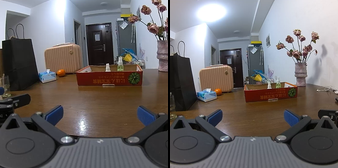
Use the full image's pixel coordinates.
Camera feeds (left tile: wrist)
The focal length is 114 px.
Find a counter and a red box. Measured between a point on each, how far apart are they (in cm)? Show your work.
Counter: at (115, 99), depth: about 39.7 cm
Red box: at (109, 79), depth: about 53.7 cm
Difference across the image: about 7.0 cm
Depth difference = 53.7 - 39.7 = 14.0 cm
Distance = sqrt(difference across the image^2 + depth difference^2) = sqrt(7.0^2 + 14.0^2) = 15.7 cm
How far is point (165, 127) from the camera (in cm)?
7.5
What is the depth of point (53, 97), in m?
0.449
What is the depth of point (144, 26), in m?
1.970
